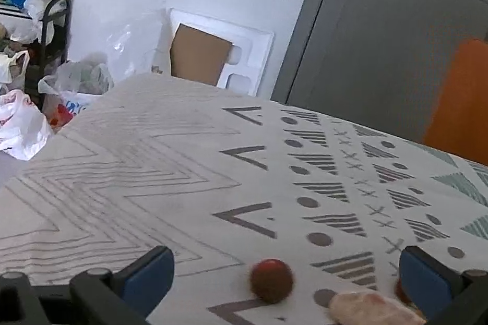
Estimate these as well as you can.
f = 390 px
1. the small dark red fruit how wide
1.0 inches
2. Where along the depth axis is the patterned tablecloth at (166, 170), counting from the camera?
11.4 inches
3. From where this photo was taken, how far away is the cluttered rack?
49.1 inches
4. What is the distance between the camera and the small dark red fruit?
8.3 inches
